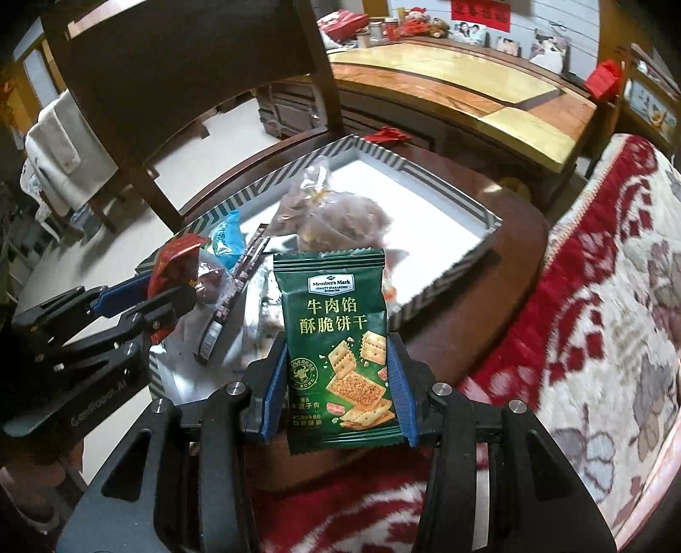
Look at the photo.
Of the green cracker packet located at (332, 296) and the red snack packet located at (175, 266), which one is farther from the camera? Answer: The red snack packet.
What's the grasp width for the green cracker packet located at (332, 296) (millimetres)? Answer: 41 mm.
